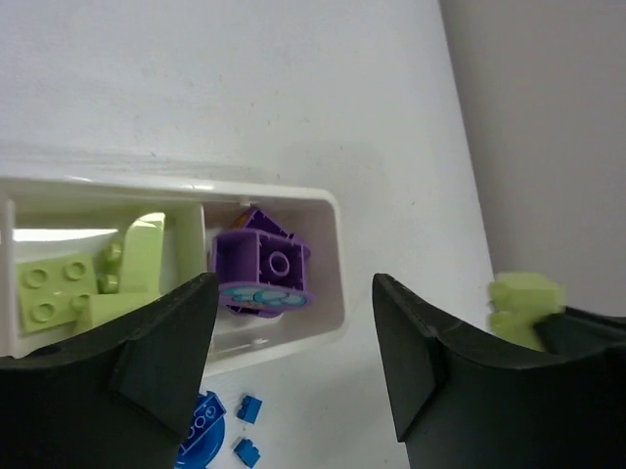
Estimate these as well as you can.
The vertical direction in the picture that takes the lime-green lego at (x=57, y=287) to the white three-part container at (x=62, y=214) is up.
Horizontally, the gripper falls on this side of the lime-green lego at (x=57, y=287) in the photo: right
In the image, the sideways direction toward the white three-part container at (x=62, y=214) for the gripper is left.
